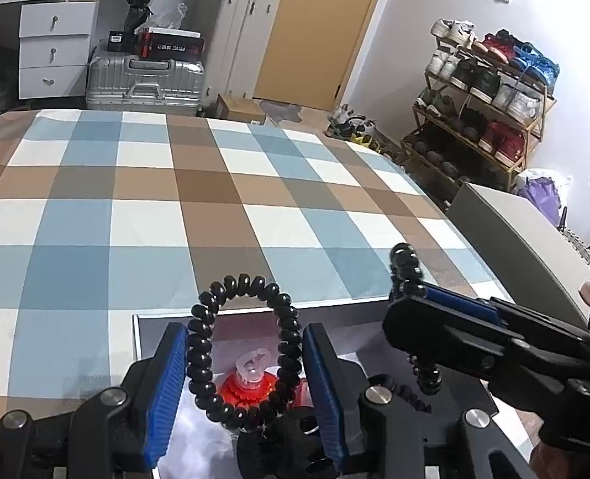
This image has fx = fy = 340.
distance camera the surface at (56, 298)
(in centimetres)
Approx. 18.1 centimetres
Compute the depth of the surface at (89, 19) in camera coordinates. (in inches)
Approx. 40.3 inches
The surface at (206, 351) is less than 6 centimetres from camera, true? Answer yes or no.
No
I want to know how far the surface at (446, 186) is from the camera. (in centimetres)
Approx. 155.0 centimetres
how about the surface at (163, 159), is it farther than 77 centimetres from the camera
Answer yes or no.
No
